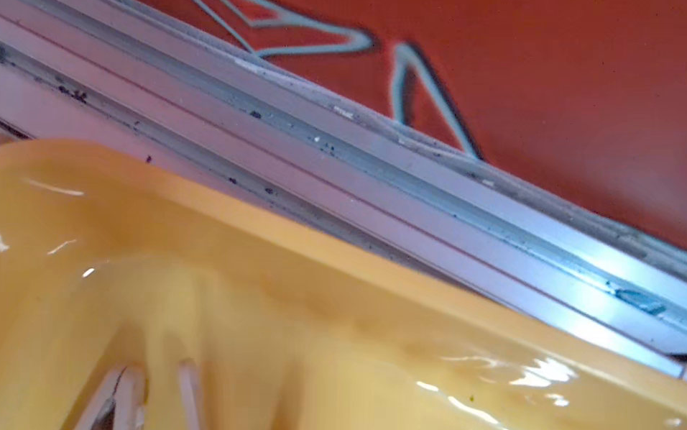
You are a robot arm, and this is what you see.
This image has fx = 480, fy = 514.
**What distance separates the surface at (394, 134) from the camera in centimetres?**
roughly 23.8 centimeters

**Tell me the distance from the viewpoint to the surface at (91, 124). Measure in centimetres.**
roughly 19.4 centimeters

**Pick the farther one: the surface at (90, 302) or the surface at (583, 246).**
the surface at (583, 246)

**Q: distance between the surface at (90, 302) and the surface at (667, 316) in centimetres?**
roughly 23.2 centimeters

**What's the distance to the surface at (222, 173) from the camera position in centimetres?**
roughly 22.1 centimeters

